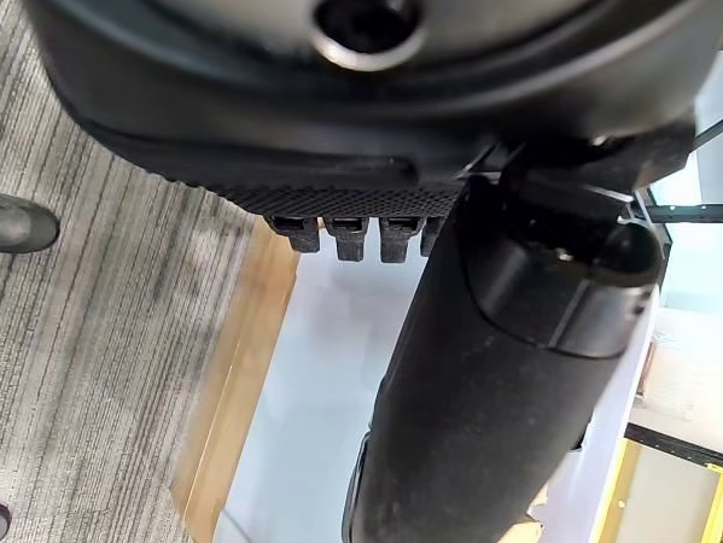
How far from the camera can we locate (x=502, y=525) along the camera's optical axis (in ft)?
0.238

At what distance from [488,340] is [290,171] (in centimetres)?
4.4

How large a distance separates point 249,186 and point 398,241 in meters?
0.109

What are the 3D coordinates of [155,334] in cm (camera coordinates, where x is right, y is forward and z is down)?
(-28.8, 53.0, 9.0)

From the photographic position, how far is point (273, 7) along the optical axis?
43mm

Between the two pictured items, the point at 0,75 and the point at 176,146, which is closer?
the point at 176,146

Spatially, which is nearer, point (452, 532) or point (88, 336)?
point (452, 532)

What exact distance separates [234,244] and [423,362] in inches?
21.60

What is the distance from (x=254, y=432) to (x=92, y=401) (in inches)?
9.47

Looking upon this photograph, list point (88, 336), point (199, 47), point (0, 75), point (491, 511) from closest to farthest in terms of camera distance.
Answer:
point (199, 47), point (491, 511), point (0, 75), point (88, 336)

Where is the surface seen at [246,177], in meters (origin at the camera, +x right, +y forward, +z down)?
(-0.020, 0.067, -0.017)

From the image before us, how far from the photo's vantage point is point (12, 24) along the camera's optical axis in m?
0.408

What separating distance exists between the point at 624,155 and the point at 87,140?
564 millimetres

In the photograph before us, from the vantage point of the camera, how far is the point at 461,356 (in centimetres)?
6.2

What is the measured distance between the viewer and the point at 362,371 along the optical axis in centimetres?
32.6

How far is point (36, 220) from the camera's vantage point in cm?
43.0

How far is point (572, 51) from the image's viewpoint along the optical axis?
0.043 metres

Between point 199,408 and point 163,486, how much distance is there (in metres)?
0.136

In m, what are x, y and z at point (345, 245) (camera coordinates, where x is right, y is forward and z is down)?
(-0.007, 0.185, -0.013)

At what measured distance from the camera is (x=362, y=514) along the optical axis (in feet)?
0.281

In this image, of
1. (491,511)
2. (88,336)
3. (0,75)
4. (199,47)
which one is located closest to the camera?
(199,47)

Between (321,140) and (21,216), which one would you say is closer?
(321,140)

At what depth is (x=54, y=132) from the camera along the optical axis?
0.442m
